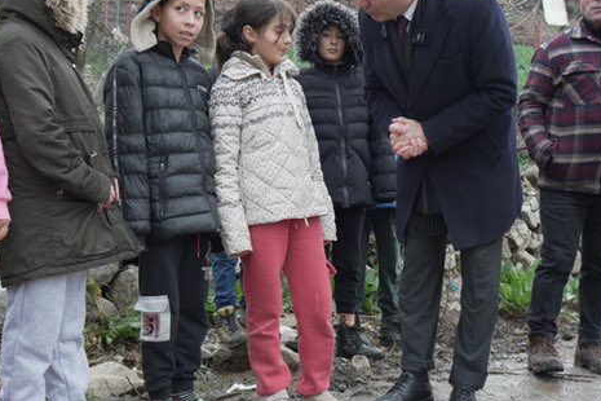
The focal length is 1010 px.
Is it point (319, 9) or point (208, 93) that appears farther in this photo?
point (319, 9)

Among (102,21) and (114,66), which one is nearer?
(114,66)

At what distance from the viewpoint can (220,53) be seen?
477 centimetres

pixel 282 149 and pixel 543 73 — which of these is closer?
pixel 282 149

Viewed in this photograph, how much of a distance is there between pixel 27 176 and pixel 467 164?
6.38 ft

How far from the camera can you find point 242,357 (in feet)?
17.7

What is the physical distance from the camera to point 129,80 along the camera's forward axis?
4.16 metres

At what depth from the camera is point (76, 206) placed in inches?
153

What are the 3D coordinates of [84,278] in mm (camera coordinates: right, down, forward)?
(-861, 312, 4013)

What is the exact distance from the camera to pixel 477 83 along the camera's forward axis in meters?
4.50

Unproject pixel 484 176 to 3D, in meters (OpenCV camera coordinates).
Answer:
(0.83, -0.11, 4.59)

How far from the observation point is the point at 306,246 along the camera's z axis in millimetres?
4569

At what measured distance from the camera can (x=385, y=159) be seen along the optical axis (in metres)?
5.73

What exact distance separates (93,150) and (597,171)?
9.48 ft

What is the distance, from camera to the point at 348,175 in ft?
18.0

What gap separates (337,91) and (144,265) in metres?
1.76

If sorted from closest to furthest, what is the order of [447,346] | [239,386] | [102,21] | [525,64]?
[239,386] < [447,346] < [102,21] < [525,64]

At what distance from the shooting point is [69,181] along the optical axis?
3759mm

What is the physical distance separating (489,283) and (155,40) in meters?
1.85

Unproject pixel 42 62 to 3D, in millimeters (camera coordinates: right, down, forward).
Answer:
(-966, -512, 3815)

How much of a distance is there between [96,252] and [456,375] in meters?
1.81

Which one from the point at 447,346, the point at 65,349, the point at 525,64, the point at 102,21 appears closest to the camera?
the point at 65,349

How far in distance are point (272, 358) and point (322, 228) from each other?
2.11 feet
